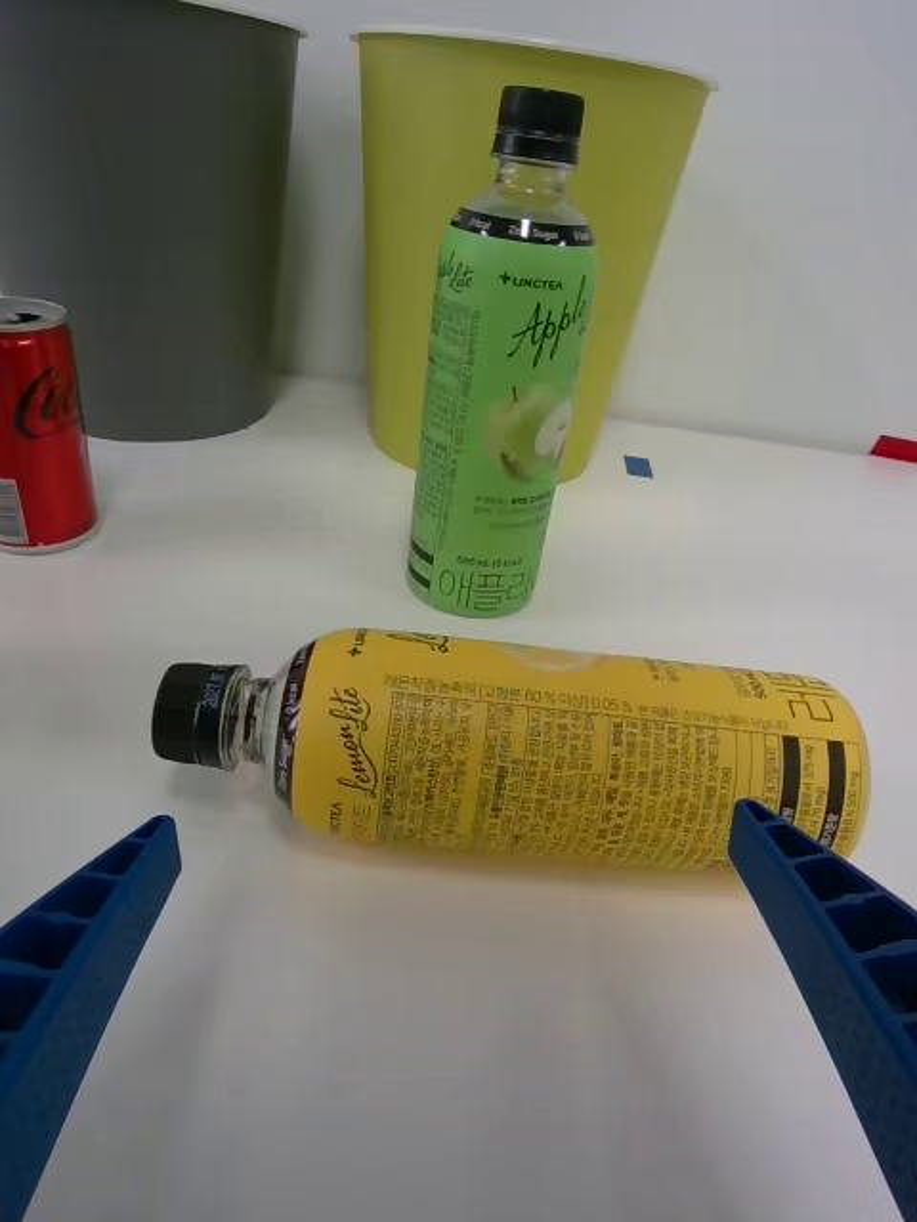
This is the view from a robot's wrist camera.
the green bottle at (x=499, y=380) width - 6 cm
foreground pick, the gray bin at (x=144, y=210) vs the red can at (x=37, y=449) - the red can
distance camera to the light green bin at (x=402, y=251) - 42 cm
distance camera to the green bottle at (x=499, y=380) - 29 cm
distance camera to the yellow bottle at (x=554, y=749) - 20 cm
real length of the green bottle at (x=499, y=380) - 21 cm
